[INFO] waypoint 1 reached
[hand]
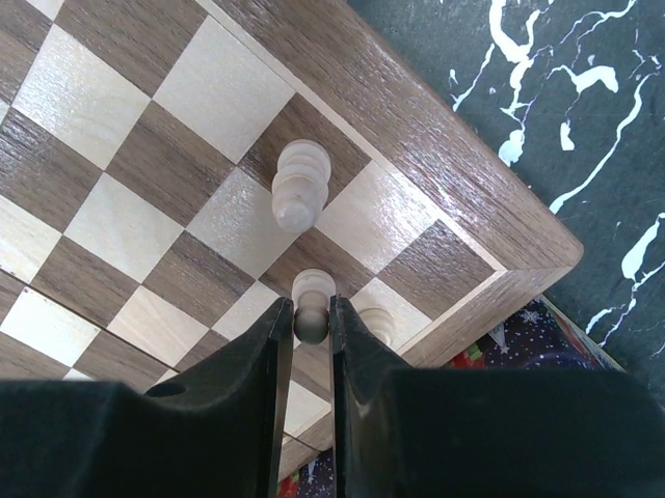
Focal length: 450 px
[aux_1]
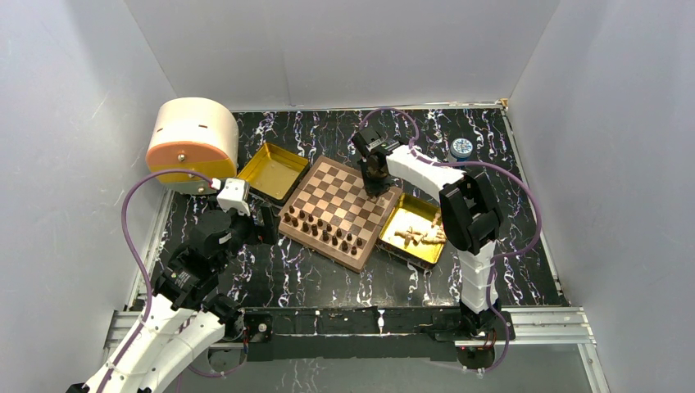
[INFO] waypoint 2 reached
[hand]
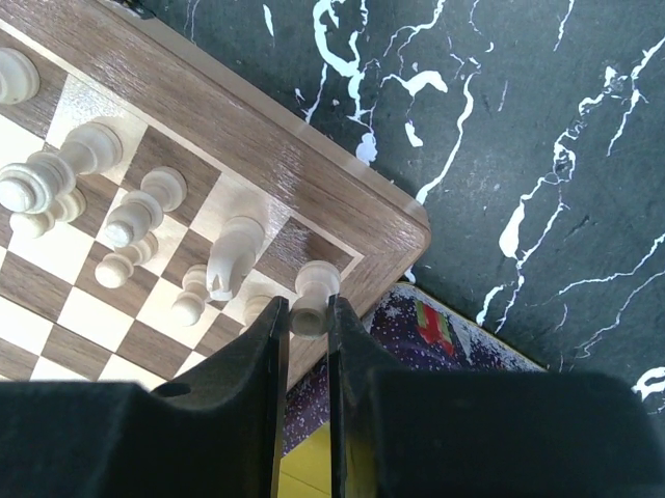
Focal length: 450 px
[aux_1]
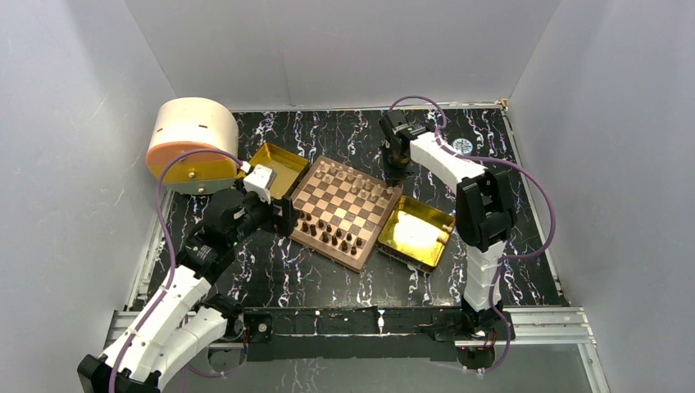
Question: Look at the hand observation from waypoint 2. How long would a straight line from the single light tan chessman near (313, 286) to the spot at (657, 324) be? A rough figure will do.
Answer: approximately 18 cm

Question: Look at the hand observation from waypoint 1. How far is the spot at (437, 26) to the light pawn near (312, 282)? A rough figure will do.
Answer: approximately 9 cm

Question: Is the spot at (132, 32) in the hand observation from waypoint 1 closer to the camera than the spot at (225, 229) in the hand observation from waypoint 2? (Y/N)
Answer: Y

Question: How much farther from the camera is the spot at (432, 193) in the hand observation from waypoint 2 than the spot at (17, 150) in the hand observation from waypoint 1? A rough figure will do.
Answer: 5 cm

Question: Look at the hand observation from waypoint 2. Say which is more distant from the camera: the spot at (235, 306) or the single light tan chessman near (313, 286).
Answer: the spot at (235, 306)

